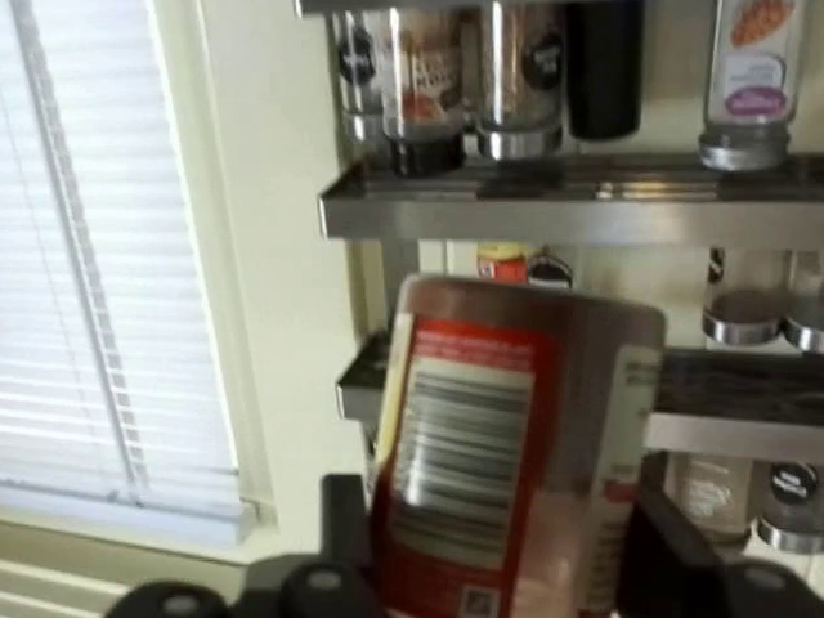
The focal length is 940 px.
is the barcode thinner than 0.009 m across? nope
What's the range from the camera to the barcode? 0.144 m
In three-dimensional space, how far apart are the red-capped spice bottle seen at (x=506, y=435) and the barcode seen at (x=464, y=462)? 0.008 m
